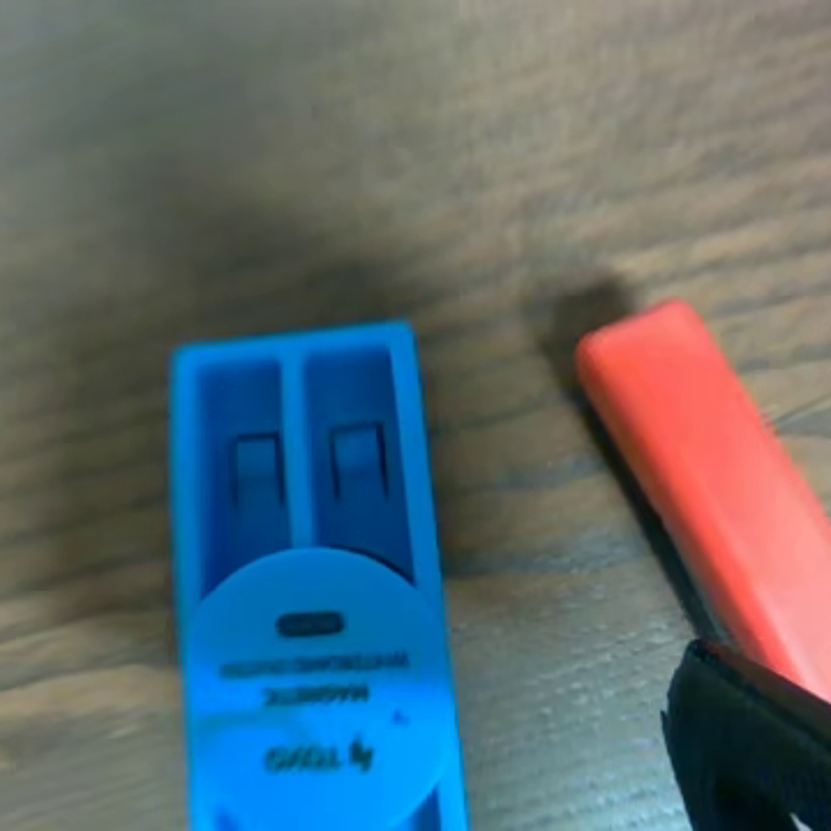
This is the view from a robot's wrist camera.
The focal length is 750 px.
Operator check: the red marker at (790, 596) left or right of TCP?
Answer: Confirmed: right.
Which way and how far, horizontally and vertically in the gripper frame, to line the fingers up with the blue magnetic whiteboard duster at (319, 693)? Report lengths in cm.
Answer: Move the gripper 0.1 centimeters right and 3.4 centimeters down.
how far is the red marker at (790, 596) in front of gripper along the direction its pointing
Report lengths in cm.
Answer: Roughly 2.7 centimeters ahead of the tips.
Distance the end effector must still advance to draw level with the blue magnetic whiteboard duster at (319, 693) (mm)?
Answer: About 31 millimeters, forward only.
